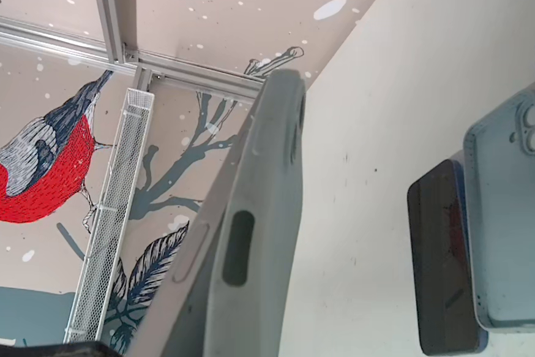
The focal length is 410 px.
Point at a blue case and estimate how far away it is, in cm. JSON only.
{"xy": [526, 279], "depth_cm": 27.2}
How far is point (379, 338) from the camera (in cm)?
43.3
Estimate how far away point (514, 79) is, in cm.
31.6
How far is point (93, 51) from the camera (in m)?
0.870
